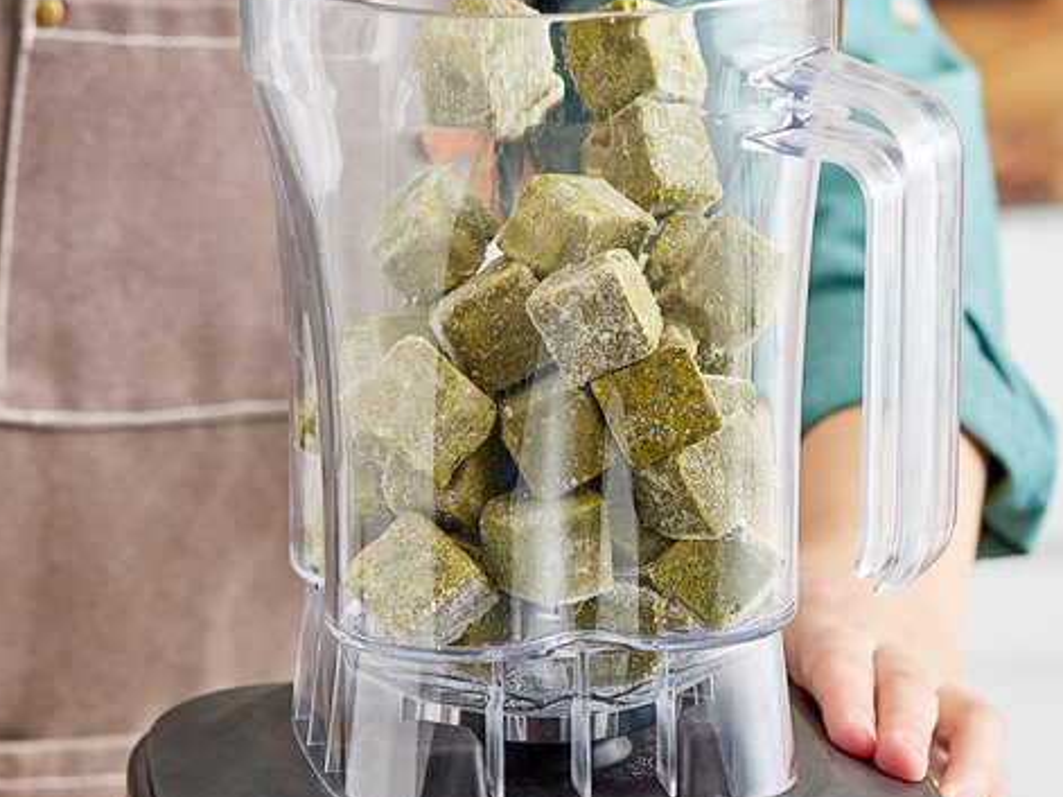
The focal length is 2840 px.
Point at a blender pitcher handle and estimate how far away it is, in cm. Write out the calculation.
Position in the image: (894, 292)
Edge pixels: (863, 62), (926, 567)
Apparent span = sqrt((926 - 863)^2 + (567 - 62)^2) = 509 px
Physical span ≈ 11.1 cm
Distance = focal length * physical span / apparent span = 2840 * 11.1 / 509 = 61.9 cm
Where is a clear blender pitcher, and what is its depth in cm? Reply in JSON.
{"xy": [581, 344], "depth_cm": 59.7}
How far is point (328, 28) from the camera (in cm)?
61.5
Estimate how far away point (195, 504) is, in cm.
98.1
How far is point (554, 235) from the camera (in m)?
0.604
